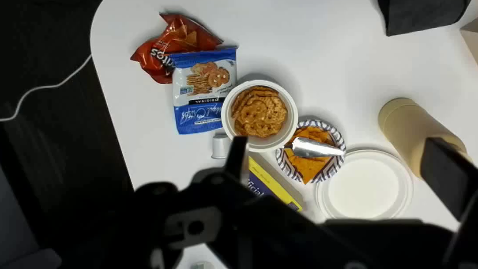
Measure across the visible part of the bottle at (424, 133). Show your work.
True size ≈ 8.7 cm
Edges: (398, 153), (439, 122)
Size in pixels = √((439 - 398)² + (153 - 122)²) = 51 px
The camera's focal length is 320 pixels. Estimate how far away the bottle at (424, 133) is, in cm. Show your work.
Distance = focal length × true size / size in pixels = 320 × 8.7 / 51 = 54.6 cm
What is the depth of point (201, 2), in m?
0.636
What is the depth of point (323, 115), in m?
0.706
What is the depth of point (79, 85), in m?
1.505
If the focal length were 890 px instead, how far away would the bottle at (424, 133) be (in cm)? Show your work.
Distance = focal length × true size / size in pixels = 890 × 8.7 / 51 = 151.8 cm
